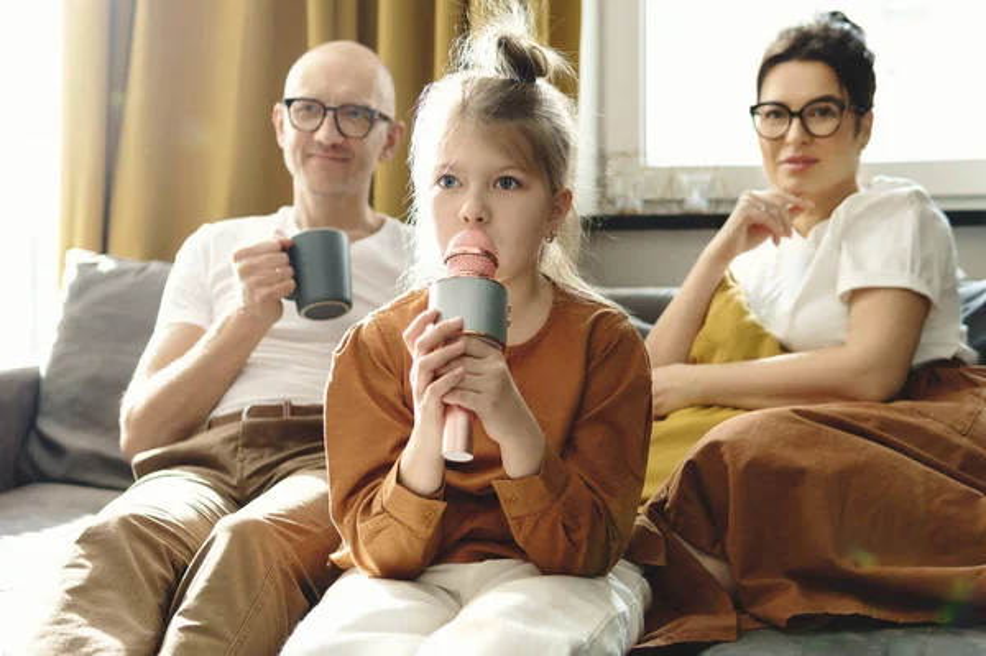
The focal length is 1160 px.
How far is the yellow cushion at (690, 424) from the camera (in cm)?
185.8
